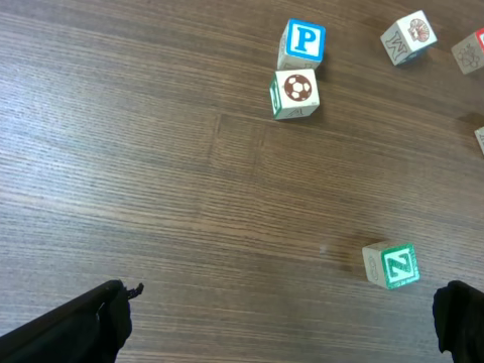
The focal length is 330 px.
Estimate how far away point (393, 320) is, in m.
0.28
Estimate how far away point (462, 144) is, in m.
0.31
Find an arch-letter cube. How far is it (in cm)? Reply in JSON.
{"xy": [301, 45], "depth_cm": 25.1}
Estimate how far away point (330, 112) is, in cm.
28.4
